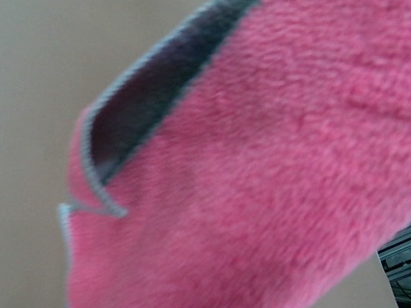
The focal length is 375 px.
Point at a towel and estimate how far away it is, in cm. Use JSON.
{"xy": [256, 222], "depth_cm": 12.2}
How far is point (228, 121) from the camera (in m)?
0.130
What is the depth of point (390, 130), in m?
0.102
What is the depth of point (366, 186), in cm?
10.5
